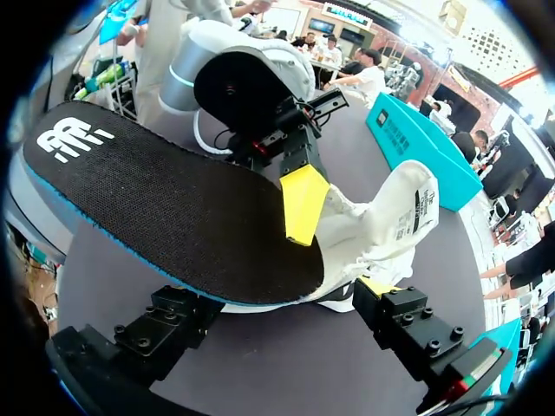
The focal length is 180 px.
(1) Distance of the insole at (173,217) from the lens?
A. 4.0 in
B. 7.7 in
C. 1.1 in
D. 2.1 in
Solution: D
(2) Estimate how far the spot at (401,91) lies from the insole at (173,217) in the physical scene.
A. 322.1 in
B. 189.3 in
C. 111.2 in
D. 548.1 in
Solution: B
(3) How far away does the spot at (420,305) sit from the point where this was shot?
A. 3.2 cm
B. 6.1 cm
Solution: B
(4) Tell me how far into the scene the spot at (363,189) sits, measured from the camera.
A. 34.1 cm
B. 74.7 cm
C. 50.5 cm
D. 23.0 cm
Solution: A
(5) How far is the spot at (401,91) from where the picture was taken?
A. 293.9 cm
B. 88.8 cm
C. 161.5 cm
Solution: A
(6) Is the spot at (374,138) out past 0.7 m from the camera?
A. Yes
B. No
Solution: B
